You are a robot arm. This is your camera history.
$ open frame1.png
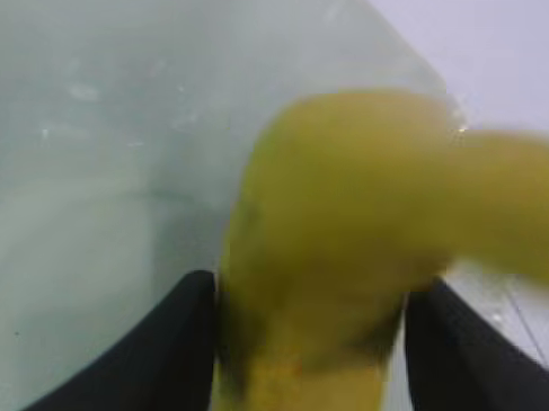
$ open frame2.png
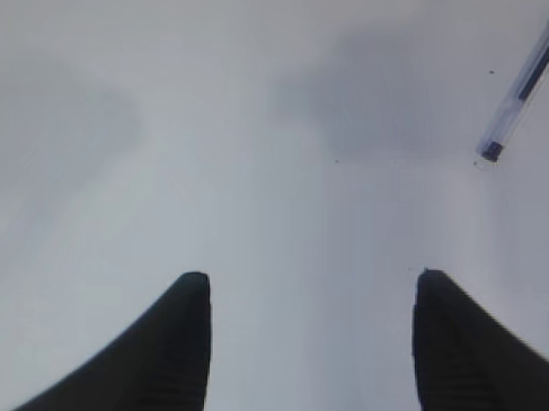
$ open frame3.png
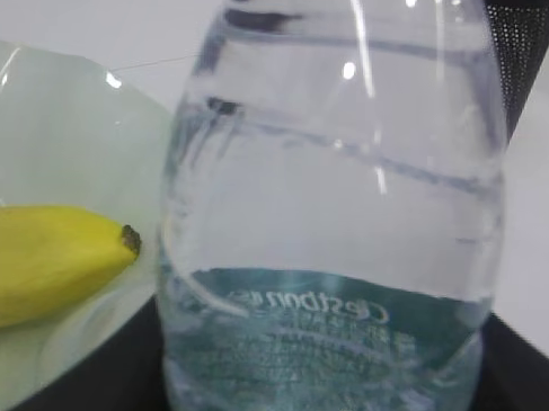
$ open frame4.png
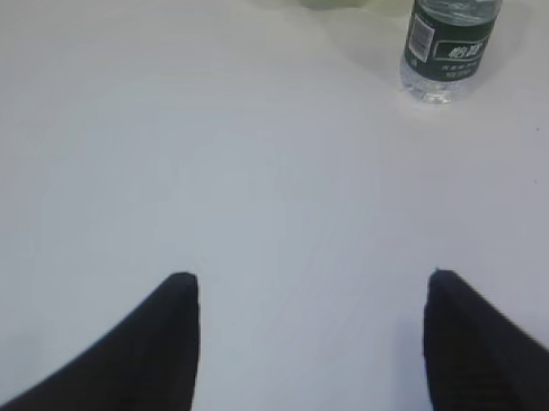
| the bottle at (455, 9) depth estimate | 36.0 centimetres. |
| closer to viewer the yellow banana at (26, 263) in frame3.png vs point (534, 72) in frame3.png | The yellow banana at (26, 263) in frame3.png. |
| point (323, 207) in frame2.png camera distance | 28.9 centimetres. |
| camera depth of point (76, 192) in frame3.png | 23.8 centimetres. |
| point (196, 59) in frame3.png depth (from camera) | 37.0 centimetres. |
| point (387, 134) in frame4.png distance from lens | 42.6 centimetres. |
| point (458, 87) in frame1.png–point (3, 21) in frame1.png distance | 18.9 centimetres. |
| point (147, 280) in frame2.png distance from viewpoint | 28.2 centimetres. |
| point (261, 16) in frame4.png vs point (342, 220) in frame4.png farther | Point (261, 16) in frame4.png. |
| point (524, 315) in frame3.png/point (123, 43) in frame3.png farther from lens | Point (123, 43) in frame3.png. |
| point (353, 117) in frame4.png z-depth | 43.7 centimetres. |
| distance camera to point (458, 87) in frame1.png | 25.1 centimetres. |
